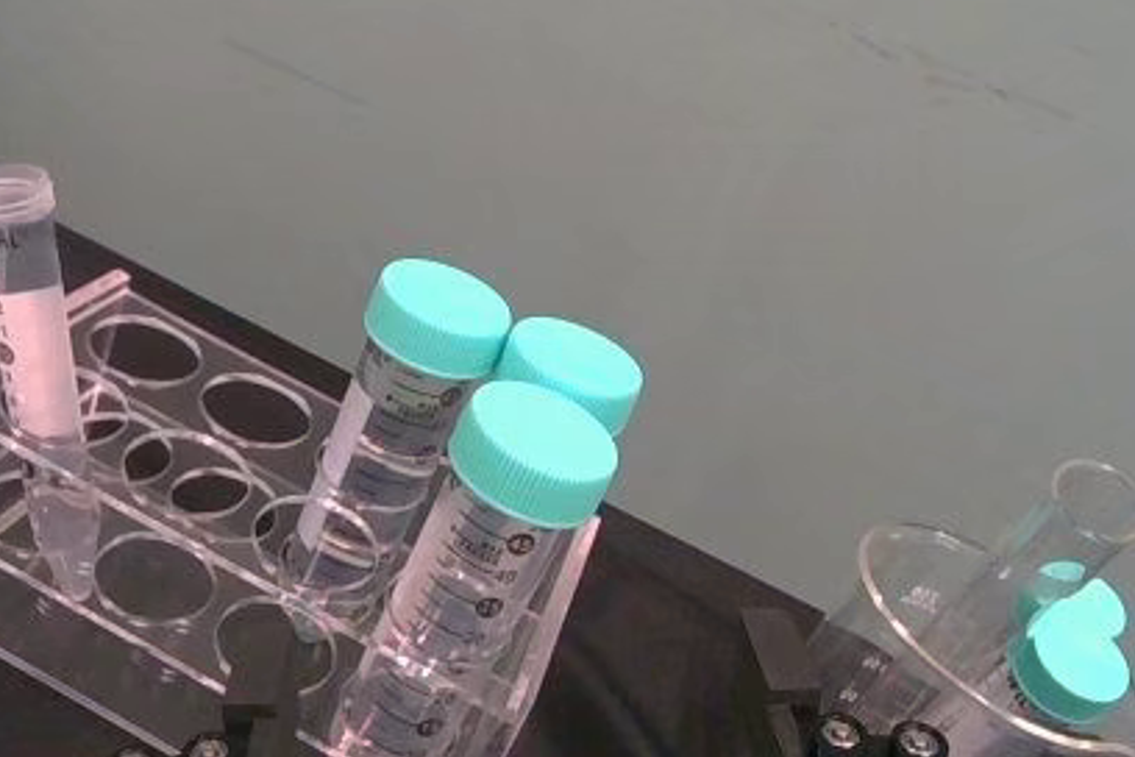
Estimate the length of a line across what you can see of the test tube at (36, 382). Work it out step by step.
Actual size ≈ 1.5 cm
Edge pixels: (4, 389), (72, 376)
Size in the image = √((72 - 4)² + (389 - 376)²) = 69 px
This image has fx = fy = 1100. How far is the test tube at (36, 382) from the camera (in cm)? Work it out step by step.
Depth = focal length · actual size / size in the image = 1100 · 1.5 / 69 = 23.9 cm
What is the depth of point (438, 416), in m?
0.26
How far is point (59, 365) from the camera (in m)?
0.26
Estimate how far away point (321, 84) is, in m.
0.79
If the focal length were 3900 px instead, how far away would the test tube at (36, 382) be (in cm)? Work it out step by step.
Depth = focal length · actual size / size in the image = 3900 · 1.5 / 69 = 84.8 cm
